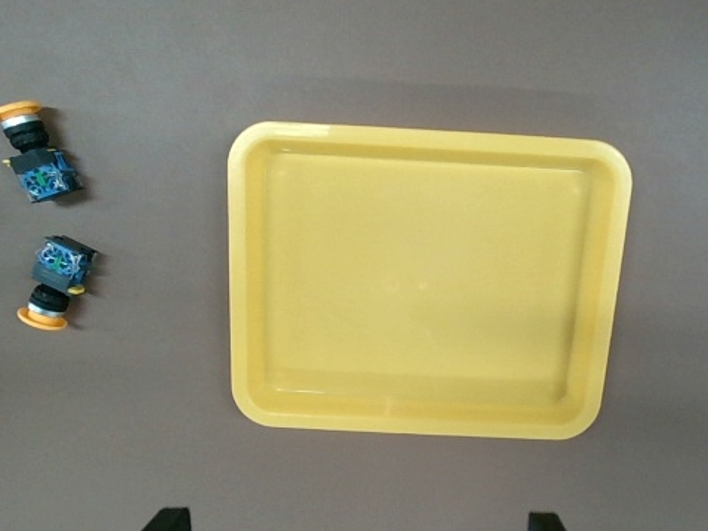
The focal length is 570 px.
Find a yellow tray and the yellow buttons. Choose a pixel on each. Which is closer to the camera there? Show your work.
Yellow tray: pixel (430, 280), depth: about 51.8 cm
Yellow buttons: pixel (30, 145), depth: about 46.4 cm
Depths: 46.4 < 51.8
Closer to the camera: yellow buttons
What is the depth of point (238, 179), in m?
0.468
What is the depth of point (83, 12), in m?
0.465
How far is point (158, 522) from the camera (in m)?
0.139
